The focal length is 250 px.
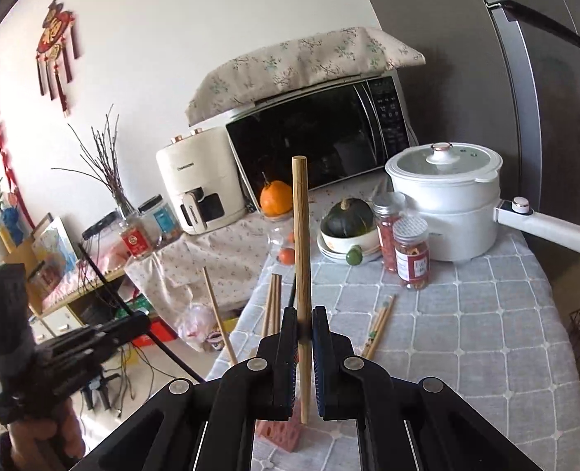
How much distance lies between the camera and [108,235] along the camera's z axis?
930 mm

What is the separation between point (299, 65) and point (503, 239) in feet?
1.90

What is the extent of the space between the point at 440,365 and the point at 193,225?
0.64 m

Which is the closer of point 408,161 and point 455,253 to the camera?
point 455,253

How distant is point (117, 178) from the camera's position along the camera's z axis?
2.722ft

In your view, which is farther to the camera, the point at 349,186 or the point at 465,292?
the point at 349,186

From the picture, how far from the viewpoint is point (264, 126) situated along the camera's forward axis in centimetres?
56.8

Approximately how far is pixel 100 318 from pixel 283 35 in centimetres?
133.9

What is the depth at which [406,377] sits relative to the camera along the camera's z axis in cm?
27.1

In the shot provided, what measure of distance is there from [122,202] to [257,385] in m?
1.04

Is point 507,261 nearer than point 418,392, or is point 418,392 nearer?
point 418,392

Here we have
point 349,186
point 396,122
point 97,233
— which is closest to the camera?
point 396,122

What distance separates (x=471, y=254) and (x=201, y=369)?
0.89 m

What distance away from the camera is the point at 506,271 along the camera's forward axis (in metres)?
0.33

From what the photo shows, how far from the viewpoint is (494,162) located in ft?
1.04

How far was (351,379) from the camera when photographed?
2.73 inches

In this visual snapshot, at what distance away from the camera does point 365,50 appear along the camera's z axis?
467 millimetres

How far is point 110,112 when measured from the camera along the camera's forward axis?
2.461ft

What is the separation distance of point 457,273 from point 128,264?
945 millimetres

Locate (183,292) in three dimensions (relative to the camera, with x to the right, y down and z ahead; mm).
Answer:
(-358, 184, 780)

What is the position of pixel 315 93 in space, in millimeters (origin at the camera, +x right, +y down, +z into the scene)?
(55, -341, 537)

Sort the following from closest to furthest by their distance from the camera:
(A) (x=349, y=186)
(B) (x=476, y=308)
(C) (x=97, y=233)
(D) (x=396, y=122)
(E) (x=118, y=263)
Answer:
(B) (x=476, y=308), (D) (x=396, y=122), (A) (x=349, y=186), (E) (x=118, y=263), (C) (x=97, y=233)

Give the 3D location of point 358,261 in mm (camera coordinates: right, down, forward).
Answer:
(122, 47, 441)
